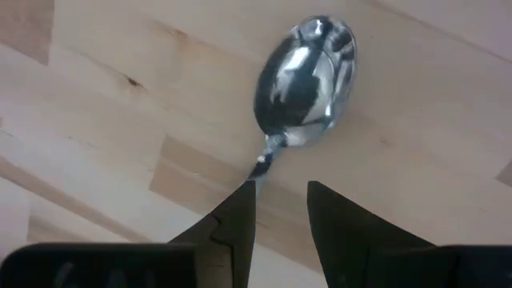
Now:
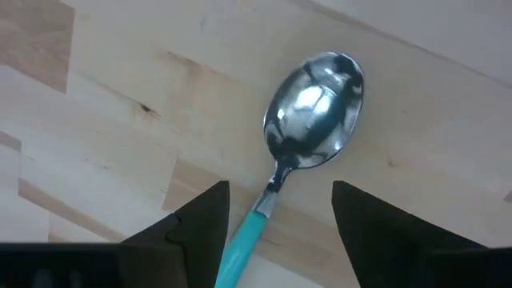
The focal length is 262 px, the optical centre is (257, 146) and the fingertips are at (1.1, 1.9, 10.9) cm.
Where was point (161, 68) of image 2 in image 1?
[149, 39]
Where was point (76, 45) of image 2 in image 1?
[59, 13]
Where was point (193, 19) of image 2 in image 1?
out of view
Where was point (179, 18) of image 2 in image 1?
out of view
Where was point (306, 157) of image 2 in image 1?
[297, 134]
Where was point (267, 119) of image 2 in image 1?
[257, 93]
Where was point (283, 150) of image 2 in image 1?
[273, 127]
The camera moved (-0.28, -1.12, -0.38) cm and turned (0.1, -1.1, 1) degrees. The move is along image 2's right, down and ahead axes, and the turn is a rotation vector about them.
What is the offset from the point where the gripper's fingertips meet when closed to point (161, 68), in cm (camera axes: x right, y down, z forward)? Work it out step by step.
Same point in image 1: (149, 39)
Lens distortion: small
With the camera's turn undone = (149, 39) rotated by (-0.1, 1.1, -1) degrees = (153, 42)
Shift in y = 42 − 68 = -26 px
Pixels from centre = 42 − 146 = -104 px
Depth = (focal length × move down − pixels from centre × move ahead) / shift = (262 × (-1.12) − (-104) × (-0.38)) / (-26) = (-293.44 − 39.52) / (-26) = -332.96 / (-26) = 12.8 cm
Right of the camera = (x − centre x) × depth / focal length = (161 − 257) × 12.8 / 262 = -4.7 cm
Down from the camera = (y − centre y) × depth / focal length = (68 − 146) × 12.8 / 262 = -3.8 cm
Offset = (right, down, depth) − fingertips = (-4.7, -3.8, 12.8) − (1.1, 1.9, 10.9) = (-5.8, -5.7, 1.9) cm
Between the fingers? no
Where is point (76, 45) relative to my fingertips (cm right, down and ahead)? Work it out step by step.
Same point in image 1: (59, 13)
Lens distortion: small
With the camera's turn undone = (59, 13) rotated by (-0.1, 1.1, -1) degrees = (65, 19)
Shift in y = 19 − 45 = -26 px
Pixels from centre = 19 − 146 = -127 px
Depth = (focal length × move down − pixels from centre × move ahead) / shift = (262 × (-1.12) − (-127) × (-0.38)) / (-26) = (-293.44 − 48.26) / (-26) = -341.7 / (-26) = 13.1 cm
Right of the camera ≈ -9.2 cm
Down from the camera ≈ -5.1 cm
Offset = (right, down, depth) − fingertips = (-9.2, -5.1, 13.1) − (1.1, 1.9, 10.9) = (-10.3, -7.0, 2.2) cm
Between the fingers? no
